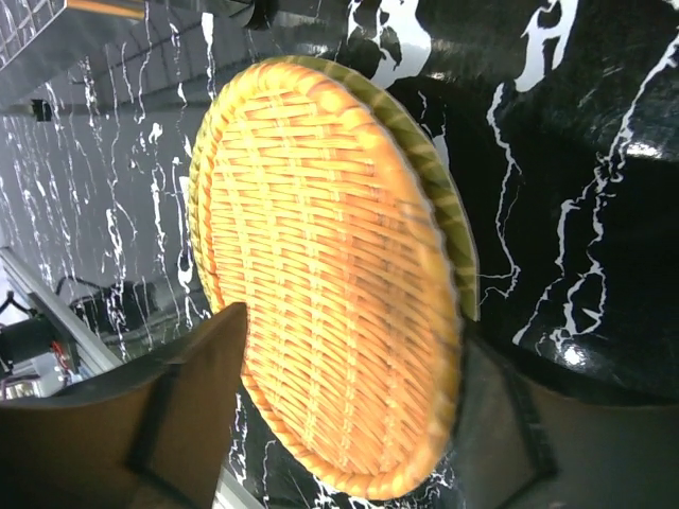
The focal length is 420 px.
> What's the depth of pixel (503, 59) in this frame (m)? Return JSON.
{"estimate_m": 0.133}
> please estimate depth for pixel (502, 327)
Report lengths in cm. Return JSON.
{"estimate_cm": 15.8}
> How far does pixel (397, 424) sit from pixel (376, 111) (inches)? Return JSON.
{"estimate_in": 4.4}
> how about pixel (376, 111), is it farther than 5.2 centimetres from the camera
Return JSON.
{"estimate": true}
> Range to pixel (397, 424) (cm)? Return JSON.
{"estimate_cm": 15.6}
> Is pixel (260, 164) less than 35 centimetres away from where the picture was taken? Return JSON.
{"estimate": true}
